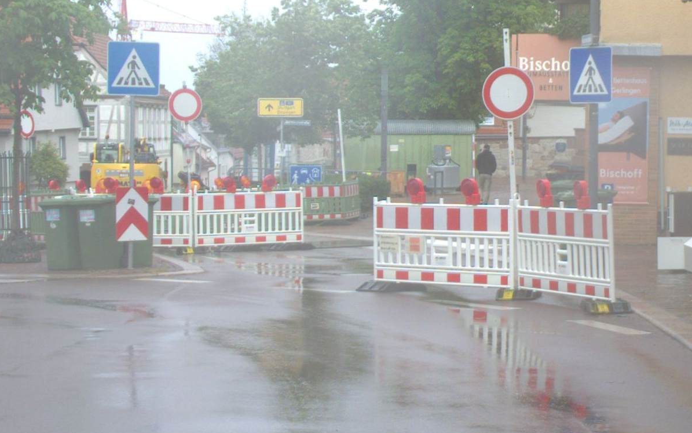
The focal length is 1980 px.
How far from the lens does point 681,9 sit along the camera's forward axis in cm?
3393

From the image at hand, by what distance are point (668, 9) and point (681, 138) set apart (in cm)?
223

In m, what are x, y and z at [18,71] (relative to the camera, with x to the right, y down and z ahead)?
(-5.17, -2.28, 31.52)

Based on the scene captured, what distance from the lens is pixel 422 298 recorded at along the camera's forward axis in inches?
887

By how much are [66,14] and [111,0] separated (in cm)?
78

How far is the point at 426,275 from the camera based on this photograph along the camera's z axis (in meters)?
23.1

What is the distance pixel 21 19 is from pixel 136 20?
7.17 feet

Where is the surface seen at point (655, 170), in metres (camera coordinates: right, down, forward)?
(5.38, -0.79, 34.37)

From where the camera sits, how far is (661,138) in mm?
34343

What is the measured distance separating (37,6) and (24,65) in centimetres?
93

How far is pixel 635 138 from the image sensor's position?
3440 cm

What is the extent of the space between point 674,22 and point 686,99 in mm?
1369

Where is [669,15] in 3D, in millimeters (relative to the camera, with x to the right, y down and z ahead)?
(5570, -3428, 33983)

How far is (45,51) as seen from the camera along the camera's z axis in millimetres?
31199

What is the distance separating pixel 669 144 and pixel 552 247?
13.2 metres

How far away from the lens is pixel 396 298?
22678 mm

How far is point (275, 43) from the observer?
6199 centimetres

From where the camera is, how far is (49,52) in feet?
103
